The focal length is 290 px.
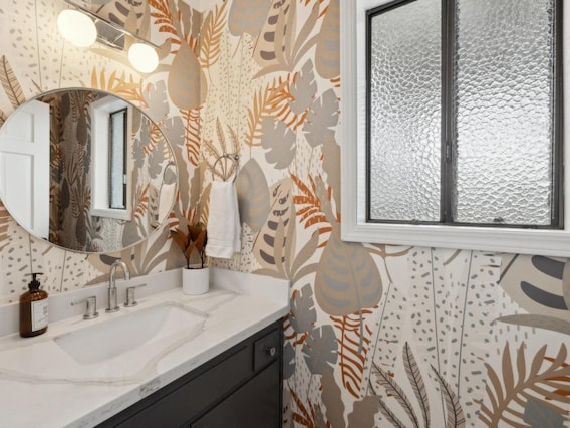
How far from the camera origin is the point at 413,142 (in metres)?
1.17

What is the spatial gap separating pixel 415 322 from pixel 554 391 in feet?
1.36

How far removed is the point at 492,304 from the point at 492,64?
0.84 meters

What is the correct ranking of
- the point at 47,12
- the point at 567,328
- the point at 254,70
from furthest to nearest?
the point at 254,70 → the point at 47,12 → the point at 567,328

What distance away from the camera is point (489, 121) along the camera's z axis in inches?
40.7

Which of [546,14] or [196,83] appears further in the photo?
[196,83]

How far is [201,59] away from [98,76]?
616mm

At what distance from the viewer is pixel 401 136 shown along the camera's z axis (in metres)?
1.19

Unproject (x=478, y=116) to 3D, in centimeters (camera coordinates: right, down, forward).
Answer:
(70, -36, 105)

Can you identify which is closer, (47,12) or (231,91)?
(47,12)

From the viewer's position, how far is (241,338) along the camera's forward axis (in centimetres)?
104

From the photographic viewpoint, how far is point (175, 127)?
1.51 metres

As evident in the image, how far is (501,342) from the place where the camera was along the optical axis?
3.12 ft

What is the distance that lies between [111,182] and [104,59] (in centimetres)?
52

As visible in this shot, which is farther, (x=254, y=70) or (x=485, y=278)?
(x=254, y=70)

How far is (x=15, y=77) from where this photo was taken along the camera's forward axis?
969 millimetres

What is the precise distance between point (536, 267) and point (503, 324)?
21 centimetres

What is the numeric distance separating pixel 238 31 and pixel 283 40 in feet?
1.01

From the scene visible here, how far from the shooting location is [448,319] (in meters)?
1.03

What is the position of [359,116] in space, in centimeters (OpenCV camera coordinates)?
(32, -42, 123)

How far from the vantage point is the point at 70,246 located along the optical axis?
1.11m

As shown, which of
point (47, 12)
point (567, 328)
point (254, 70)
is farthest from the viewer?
point (254, 70)

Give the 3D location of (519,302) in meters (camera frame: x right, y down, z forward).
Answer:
(0.75, 0.28, 0.93)
